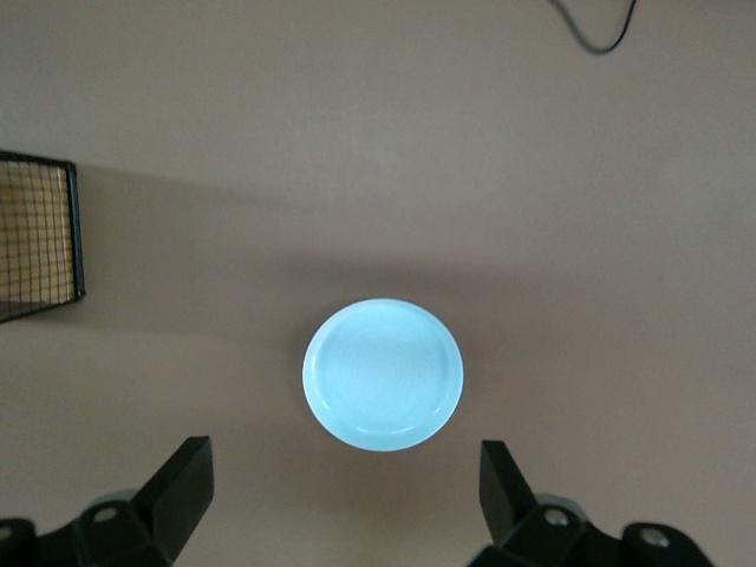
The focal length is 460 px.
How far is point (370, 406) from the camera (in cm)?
54.5
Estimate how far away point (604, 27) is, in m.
0.472
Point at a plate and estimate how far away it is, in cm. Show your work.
Position in the image: (382, 371)
Opposite edges: (302, 375), (462, 375)
Size in the image = 462 − 302 = 160 px
Actual size ≈ 18.4 cm
Depth = focal length × actual size / size in the image = 460 × 18.4 / 160 = 52.9 cm
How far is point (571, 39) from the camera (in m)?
0.474
